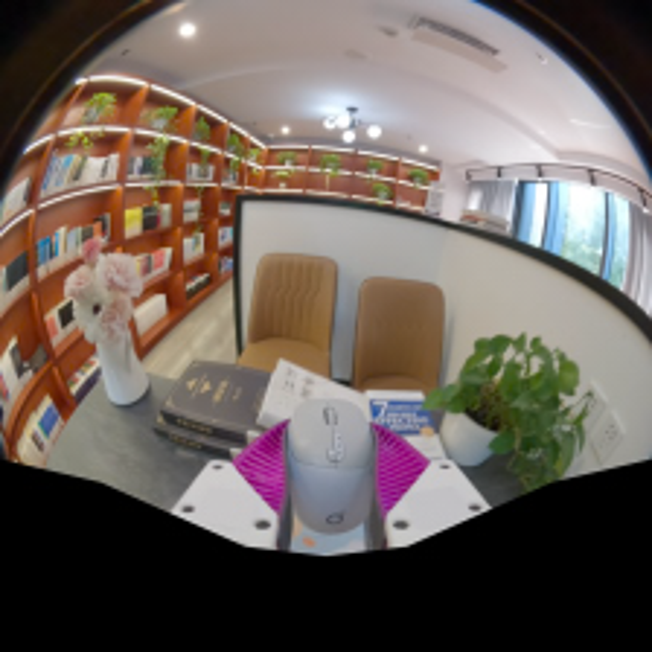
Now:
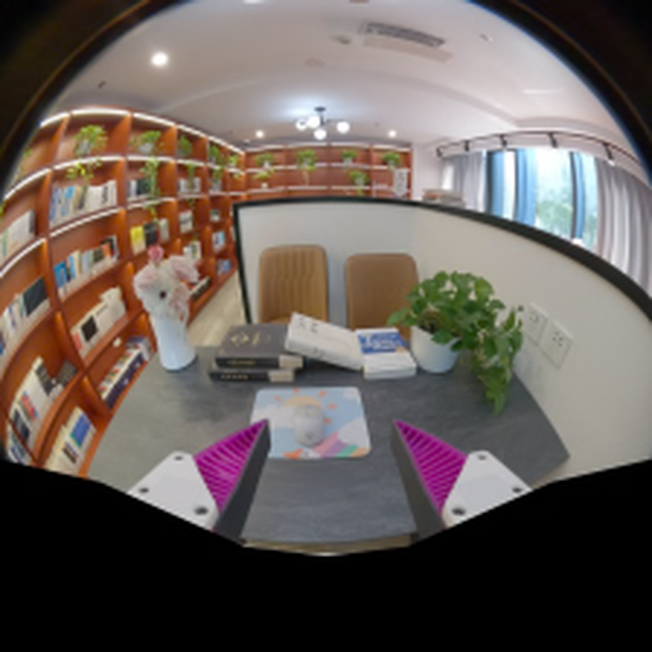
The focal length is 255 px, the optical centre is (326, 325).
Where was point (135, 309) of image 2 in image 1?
hidden
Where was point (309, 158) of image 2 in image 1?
[333, 163]
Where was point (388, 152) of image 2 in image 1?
[416, 168]
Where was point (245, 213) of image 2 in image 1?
[250, 208]
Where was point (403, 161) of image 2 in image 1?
[429, 180]
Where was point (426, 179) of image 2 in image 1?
[452, 201]
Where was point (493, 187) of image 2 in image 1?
[521, 219]
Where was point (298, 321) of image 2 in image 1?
[284, 375]
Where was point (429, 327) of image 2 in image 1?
[475, 410]
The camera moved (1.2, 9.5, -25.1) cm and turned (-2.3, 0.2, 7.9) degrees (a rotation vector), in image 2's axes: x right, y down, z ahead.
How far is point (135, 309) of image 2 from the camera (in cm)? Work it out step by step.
Match in image 1: hidden, so can't triangulate
Estimated depth ≈ 163.6 cm
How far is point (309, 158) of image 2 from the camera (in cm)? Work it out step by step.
Match in image 1: (333, 163)
Lens distortion: too large to triangulate
Estimated depth ≈ 396.0 cm
